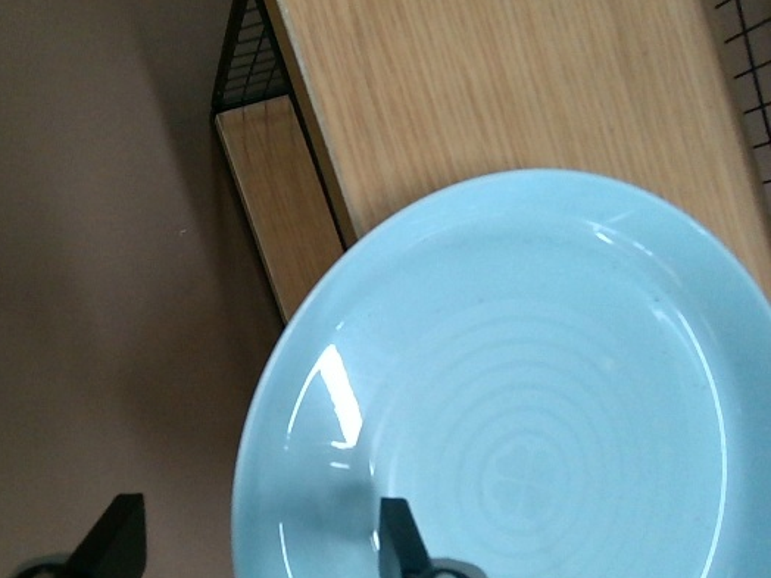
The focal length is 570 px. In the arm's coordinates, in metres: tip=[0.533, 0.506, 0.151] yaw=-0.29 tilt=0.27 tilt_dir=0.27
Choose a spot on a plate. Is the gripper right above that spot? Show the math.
Plate: pixel (521, 403)
Going straight down, the gripper lands at: (266, 524)
Offset right in the image ≈ 0.079 m
Offset up in the image ≈ 0.032 m
Image right, in the arm's axes = (cos(yaw), sin(yaw)) = (cos(-0.29), sin(-0.29)) = (0.958, -0.286)
Image up, in the arm's axes = (-sin(yaw), cos(yaw)) = (0.286, 0.958)
Move = offset right × image right + offset up × image up = 0.079 × (0.958, -0.286) + 0.032 × (0.286, 0.958) = (0.085, 0.008) m
New position = tip + move = (0.533, 0.506) + (0.085, 0.008) = (0.618, 0.514) m
Distance to move = √(0.085² + 0.008²) = 0.085 m
Lined up (within 0.02 m)? 0.085 ≥ 0.02, so no
